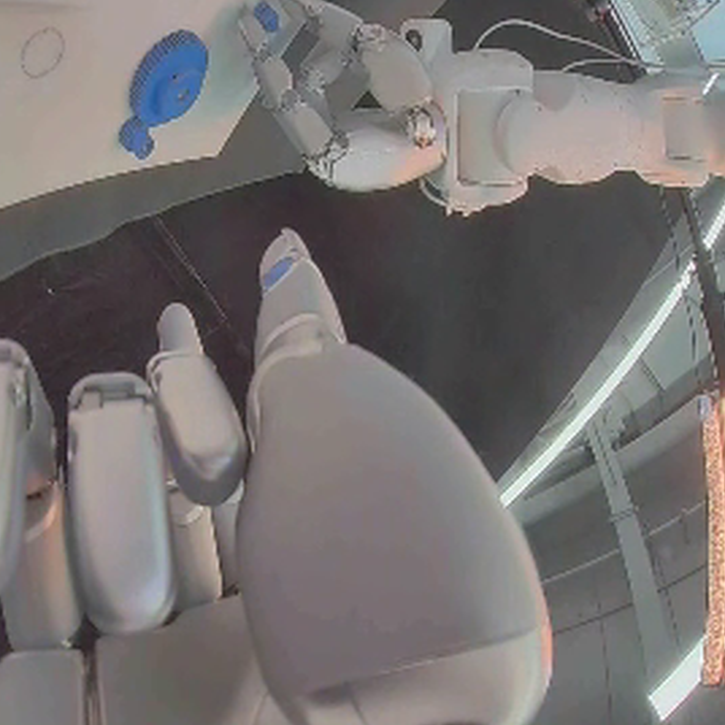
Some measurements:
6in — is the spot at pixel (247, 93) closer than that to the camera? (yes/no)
No
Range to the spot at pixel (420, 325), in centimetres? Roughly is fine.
Maybe 99cm.
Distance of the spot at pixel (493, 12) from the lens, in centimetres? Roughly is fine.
Its depth is about 57cm.
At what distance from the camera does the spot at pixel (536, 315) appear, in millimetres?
It's about 969mm away.
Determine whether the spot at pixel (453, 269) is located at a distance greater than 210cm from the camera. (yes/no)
No
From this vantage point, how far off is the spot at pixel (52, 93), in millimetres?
Somewhere near 127mm.
